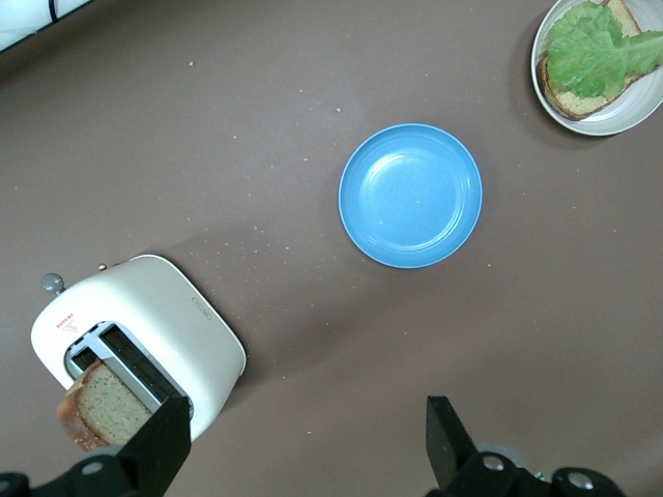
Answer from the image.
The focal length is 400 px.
1. For this image, determine the depth of the toaster @ (145, 320). I need it in mm. Roughly is fine. Return JSON.
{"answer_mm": 440}
2. Say which is nearer to the lens: the spot at pixel (159, 317) or the spot at pixel (35, 83). Return JSON.
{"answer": "spot at pixel (159, 317)"}
3. What's the distance between the spot at pixel (62, 40) and the toaster @ (145, 320)? I need it in mm. Roughly is fine. Return JSON.
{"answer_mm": 398}
4. Not the pixel distance, the real one: how far is the spot at pixel (159, 317) from the spot at pixel (332, 357)? I need it in mm. Roughly is fine. Return JSON.
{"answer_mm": 264}
5. Range to the spot at pixel (484, 396)? I need it in mm. Roughly is fine. Return JSON.
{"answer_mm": 626}
6. How far away from the viewer does the spot at pixel (125, 343) sit? I need it in mm. Roughly is fine. Return JSON.
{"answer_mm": 450}
